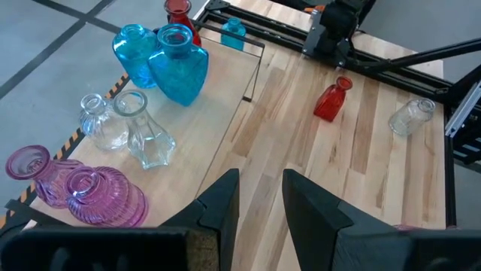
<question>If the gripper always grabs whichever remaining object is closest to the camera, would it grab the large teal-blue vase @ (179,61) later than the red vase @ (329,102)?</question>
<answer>no</answer>
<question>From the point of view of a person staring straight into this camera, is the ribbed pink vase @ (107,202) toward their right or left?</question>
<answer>right</answer>
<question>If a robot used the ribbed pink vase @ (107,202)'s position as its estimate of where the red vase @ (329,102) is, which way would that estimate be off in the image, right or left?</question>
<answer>left</answer>
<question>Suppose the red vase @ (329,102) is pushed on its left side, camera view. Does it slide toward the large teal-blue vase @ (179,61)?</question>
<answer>no</answer>
